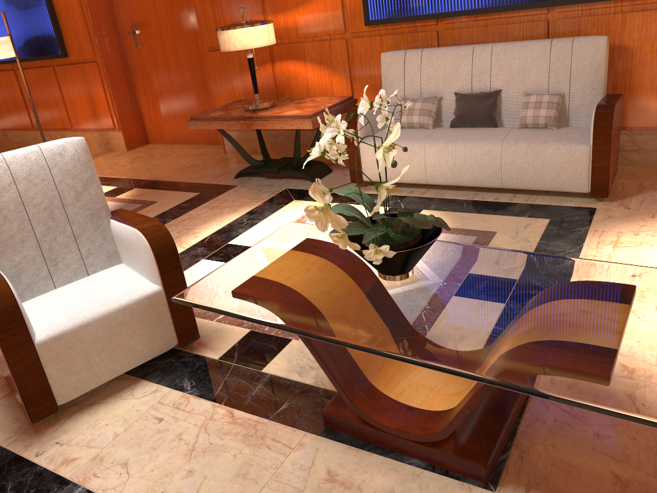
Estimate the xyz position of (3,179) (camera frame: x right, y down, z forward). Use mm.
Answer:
(-1341, -183, 2347)

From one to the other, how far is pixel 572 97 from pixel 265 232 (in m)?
2.21

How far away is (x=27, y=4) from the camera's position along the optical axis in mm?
6477

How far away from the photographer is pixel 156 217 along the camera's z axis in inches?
172

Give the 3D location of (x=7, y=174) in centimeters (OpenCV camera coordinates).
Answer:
(-133, -20, 236)

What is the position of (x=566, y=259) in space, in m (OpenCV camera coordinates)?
(0.79, 0.12, 1.89)

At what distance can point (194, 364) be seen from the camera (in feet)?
8.11

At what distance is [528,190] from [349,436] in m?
2.49

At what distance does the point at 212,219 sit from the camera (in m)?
4.15

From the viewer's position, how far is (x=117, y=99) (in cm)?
657

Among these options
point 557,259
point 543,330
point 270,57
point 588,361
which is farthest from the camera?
point 270,57

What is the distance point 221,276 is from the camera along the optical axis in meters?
2.11

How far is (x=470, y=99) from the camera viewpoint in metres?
4.02

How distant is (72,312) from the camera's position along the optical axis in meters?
2.26

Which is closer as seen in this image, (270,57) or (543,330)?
(543,330)

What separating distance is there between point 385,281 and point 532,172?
2.11 metres

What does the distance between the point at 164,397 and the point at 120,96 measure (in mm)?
5145

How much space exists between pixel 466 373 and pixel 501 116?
296cm

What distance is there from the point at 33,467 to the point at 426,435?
1391 millimetres

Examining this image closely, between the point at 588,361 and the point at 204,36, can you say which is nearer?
the point at 588,361

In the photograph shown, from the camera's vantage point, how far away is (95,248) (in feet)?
8.50

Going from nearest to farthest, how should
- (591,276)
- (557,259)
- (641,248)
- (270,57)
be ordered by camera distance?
(591,276) → (557,259) → (641,248) → (270,57)

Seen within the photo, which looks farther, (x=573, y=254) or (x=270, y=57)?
(x=270, y=57)
